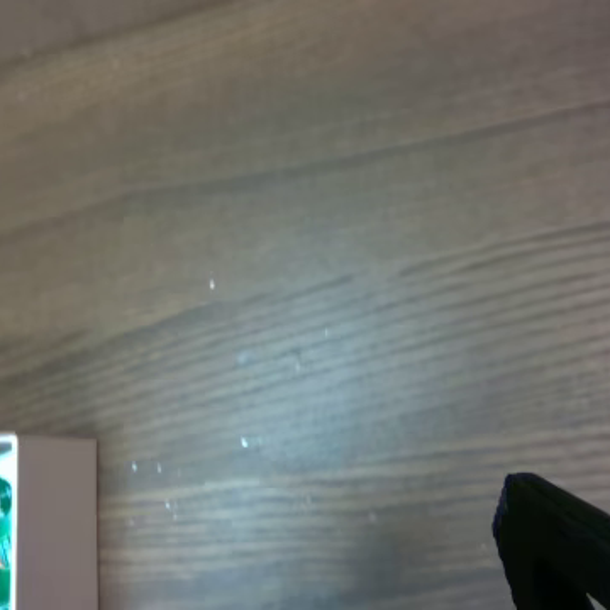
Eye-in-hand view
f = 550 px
Relative to the gripper, how far over to the left or right is the box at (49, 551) (meters)?

Left 0.10 meters

Determine, in the wrist camera frame, whether the TCP must shift up or down to point straight at the box.

Down

What advance is still needed to bring the fingertips level with the box (meters)?

0.14 meters

